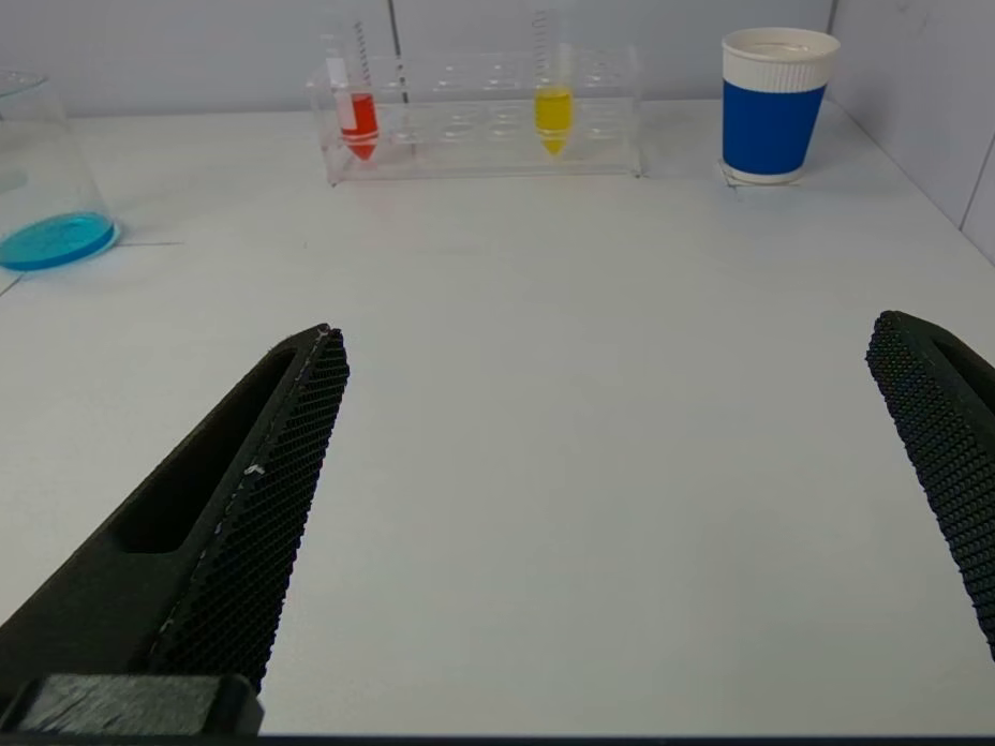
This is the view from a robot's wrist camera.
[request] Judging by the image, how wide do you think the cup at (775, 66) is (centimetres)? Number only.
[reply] 6.3
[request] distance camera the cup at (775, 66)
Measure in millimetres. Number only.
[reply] 443
